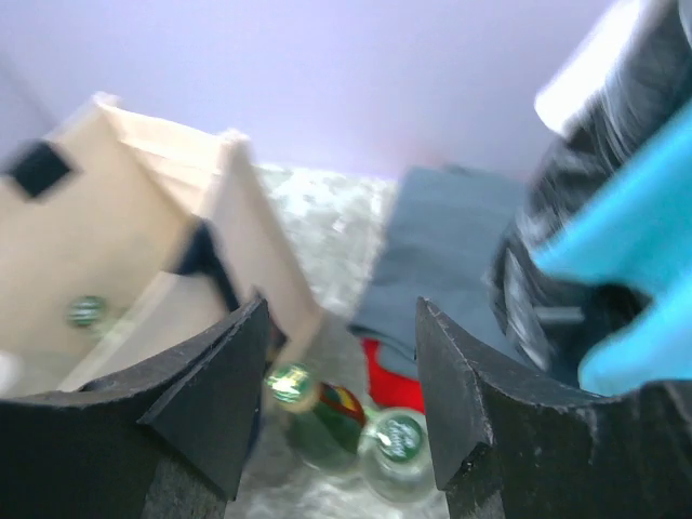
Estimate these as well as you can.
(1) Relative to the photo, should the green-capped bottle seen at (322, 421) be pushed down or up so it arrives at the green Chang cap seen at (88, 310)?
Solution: Up
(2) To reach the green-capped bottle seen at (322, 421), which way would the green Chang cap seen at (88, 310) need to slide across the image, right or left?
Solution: Right
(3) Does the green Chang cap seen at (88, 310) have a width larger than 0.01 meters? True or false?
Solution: True
